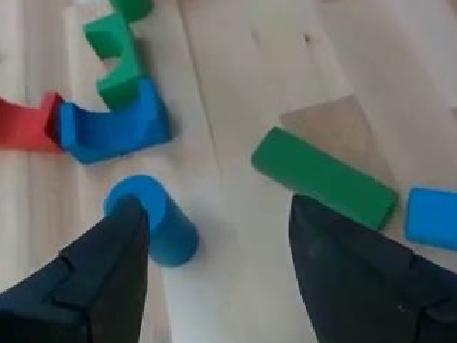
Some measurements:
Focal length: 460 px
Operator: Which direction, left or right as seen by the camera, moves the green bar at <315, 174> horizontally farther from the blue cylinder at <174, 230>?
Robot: right
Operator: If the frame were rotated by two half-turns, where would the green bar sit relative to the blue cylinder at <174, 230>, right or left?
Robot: right
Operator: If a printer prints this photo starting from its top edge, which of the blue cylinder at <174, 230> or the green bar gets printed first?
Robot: the green bar
